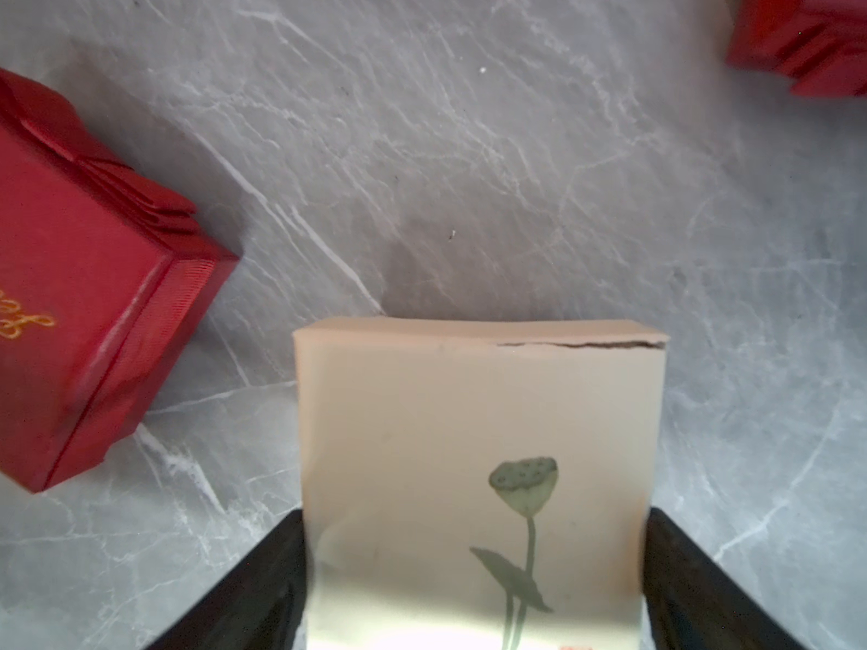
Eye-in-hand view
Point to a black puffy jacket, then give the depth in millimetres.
I can't find the black puffy jacket in this picture.
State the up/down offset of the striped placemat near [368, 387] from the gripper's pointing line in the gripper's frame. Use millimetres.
The camera can't see the striped placemat from here.
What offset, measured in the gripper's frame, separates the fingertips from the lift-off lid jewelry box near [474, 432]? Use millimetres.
left: 1 mm, then up: 27 mm, then forward: 4 mm
